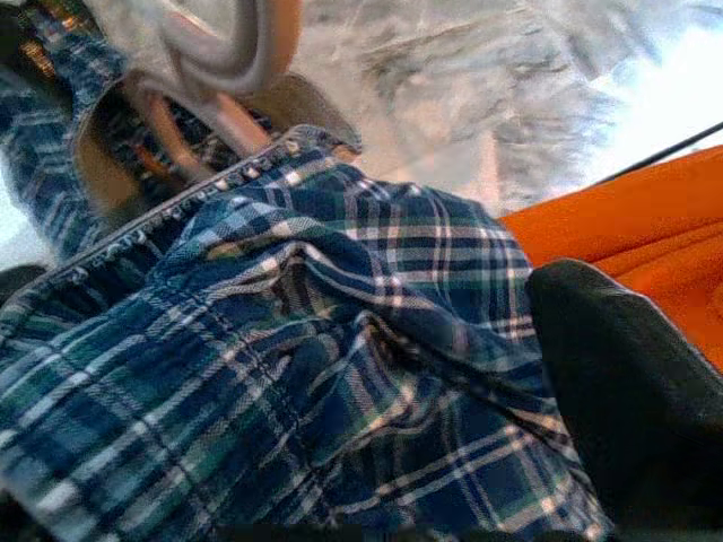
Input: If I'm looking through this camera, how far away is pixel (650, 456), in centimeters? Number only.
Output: 6.5
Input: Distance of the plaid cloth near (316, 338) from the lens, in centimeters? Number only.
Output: 11.0
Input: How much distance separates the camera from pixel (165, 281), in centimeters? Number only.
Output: 10.4
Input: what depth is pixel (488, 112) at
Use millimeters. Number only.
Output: 1158
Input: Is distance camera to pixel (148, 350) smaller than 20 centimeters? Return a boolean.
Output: true
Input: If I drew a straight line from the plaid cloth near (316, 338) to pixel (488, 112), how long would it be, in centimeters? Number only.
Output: 117.1
